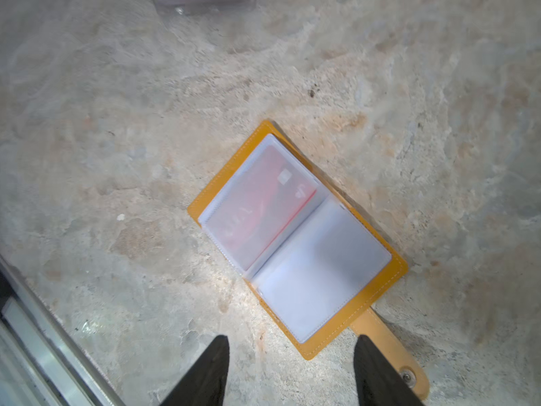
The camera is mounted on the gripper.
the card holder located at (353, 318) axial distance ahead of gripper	6 cm
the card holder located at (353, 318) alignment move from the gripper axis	5 cm right, 5 cm down
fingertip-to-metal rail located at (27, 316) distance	34 cm
